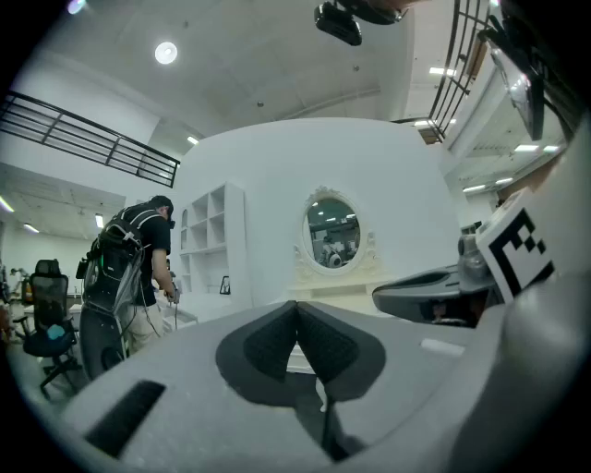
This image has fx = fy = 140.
Guess how far the surface at (x=203, y=152) is from the lens. [m] Reply in plain English.
Answer:
The surface at (x=203, y=152) has a depth from the camera of 2.03 m.
If I'm looking through this camera, how far away is the surface at (x=232, y=291)? [m] Reply in plain English.
Answer:
The distance from the camera to the surface at (x=232, y=291) is 1.07 m.
Between the surface at (x=232, y=291) and the surface at (x=203, y=152), what's the distance? [m] Reply in plain English.
Answer:
The segment joining the surface at (x=232, y=291) and the surface at (x=203, y=152) has a length of 2.45 m.
Say which is more distant from the camera: the surface at (x=319, y=268) or the surface at (x=200, y=277). Reply in plain English.
Answer:
Checking the surface at (x=319, y=268) against the surface at (x=200, y=277), the farther from the camera turns out to be the surface at (x=200, y=277).
Is the surface at (x=187, y=163) further back in the scene than the surface at (x=275, y=221)? (Y/N)
Answer:
Y
Determine the distance from the surface at (x=275, y=221) to the surface at (x=200, y=277). [m] Reply in plain English.
Answer:
Measured in 3D, the distance from the surface at (x=275, y=221) to the surface at (x=200, y=277) is 1.16 m.
What is the distance between the camera and the surface at (x=242, y=266)? [m] Reply in plain English.
Answer:
The picture puts the surface at (x=242, y=266) at a depth of 1.25 m.
Measure how far the surface at (x=242, y=266) and the surface at (x=187, y=163) are from each other. [m] Reply in plain English.
Answer:
The 3D distance between the surface at (x=242, y=266) and the surface at (x=187, y=163) comes to 2.69 m.
